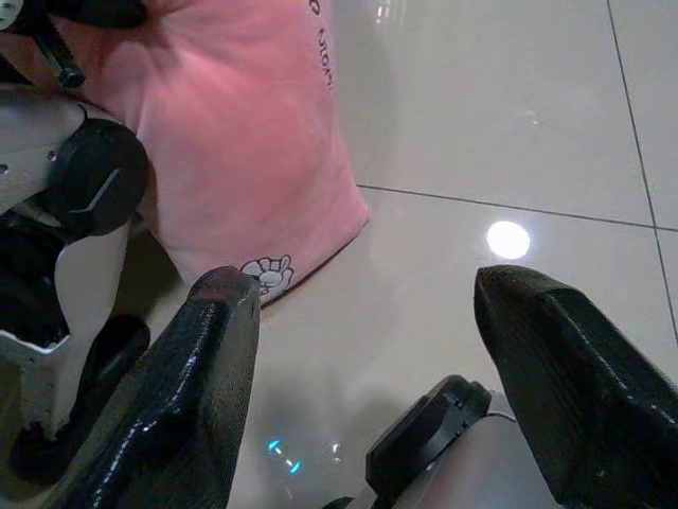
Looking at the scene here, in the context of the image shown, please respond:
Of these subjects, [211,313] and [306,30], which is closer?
[211,313]

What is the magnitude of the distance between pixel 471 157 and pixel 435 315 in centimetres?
24.9

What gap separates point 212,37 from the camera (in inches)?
11.81

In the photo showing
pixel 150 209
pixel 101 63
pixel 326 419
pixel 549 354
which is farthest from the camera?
pixel 326 419

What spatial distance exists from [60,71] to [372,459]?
0.275m

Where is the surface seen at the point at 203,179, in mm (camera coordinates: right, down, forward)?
(-113, -60, 360)

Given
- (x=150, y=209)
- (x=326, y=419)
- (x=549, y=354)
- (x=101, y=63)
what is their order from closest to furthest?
(x=549, y=354), (x=101, y=63), (x=150, y=209), (x=326, y=419)

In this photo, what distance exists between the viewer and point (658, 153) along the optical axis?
644 mm

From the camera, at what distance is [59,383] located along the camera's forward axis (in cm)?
41.3

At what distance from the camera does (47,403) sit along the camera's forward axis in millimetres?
429

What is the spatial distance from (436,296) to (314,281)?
157 millimetres

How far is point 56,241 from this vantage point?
324 mm

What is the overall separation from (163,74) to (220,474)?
0.305 m

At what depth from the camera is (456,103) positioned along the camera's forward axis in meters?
0.670

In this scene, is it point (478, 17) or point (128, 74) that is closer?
point (128, 74)

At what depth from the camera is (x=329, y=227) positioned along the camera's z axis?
0.512 meters

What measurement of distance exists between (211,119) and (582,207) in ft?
1.700

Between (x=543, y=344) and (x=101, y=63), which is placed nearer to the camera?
(x=543, y=344)

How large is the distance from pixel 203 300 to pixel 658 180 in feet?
2.438

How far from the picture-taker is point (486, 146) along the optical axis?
0.640m

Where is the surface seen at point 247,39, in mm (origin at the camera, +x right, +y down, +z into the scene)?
(-66, -153, 311)

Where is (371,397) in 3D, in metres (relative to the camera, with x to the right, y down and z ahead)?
(0.038, 0.170, 0.504)

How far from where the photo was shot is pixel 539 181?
618mm
